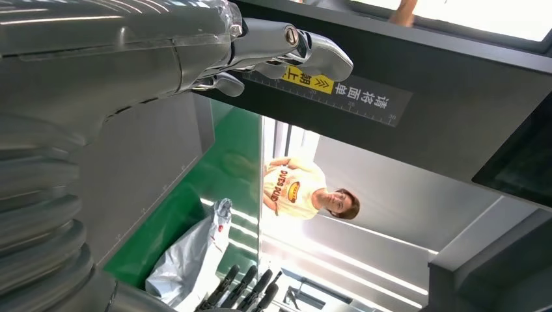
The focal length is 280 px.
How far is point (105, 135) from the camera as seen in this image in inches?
11.67

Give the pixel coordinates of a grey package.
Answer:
(186, 260)
